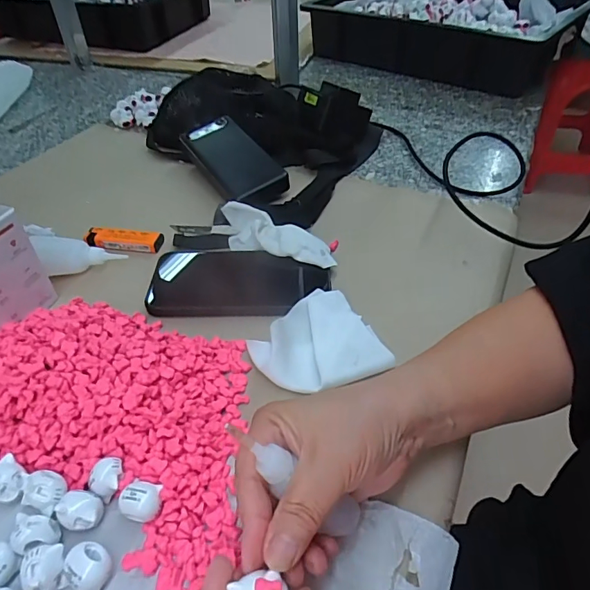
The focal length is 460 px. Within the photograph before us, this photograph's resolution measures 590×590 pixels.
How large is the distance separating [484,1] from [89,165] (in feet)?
2.616

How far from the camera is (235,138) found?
0.578 m

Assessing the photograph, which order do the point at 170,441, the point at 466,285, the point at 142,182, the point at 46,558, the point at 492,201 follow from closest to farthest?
the point at 46,558, the point at 170,441, the point at 466,285, the point at 492,201, the point at 142,182

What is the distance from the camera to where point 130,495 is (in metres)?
0.270

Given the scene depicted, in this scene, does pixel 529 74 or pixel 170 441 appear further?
pixel 529 74

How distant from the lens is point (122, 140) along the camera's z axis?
0.678 metres

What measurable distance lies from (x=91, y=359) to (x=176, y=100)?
44.8 centimetres

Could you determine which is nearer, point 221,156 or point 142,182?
point 221,156

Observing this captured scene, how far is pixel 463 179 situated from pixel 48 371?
1.591 ft

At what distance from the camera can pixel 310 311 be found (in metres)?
0.391

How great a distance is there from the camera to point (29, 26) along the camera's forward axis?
1136 millimetres

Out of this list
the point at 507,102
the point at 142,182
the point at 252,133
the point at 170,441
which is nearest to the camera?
the point at 170,441

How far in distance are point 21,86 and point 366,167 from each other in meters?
0.666

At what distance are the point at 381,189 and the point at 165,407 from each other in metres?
0.364

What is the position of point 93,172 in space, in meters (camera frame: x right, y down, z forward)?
(-0.288, -0.175, 0.646)

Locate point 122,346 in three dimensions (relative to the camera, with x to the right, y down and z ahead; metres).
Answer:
(-0.128, 0.038, 0.341)

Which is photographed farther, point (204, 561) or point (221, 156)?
point (221, 156)

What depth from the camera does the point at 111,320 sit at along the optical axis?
36.8 centimetres

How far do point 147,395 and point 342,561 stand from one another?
0.525ft

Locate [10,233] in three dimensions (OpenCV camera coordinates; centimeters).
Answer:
(-22.7, -5.0, 36.1)

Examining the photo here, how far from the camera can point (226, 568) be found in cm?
21.3

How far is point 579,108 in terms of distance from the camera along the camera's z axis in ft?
6.777

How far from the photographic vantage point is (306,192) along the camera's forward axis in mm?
540
